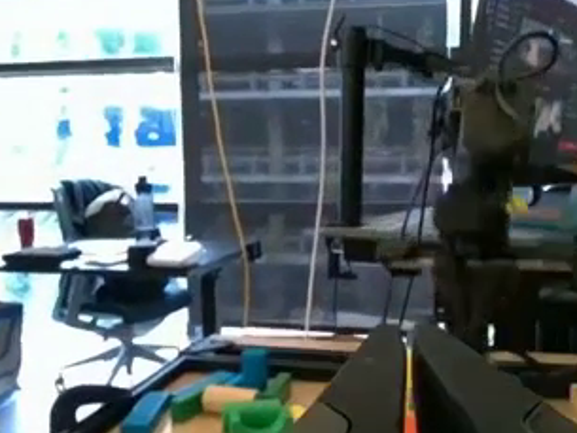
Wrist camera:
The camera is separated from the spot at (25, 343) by 10.5 feet.
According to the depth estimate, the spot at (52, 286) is 11.0 feet from the camera.
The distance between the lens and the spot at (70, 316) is 10.1 feet.
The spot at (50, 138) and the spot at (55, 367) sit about 4.5 feet from each other.
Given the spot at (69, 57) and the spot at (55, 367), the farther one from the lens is the spot at (69, 57).
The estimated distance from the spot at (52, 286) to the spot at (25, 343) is 1.1 feet.
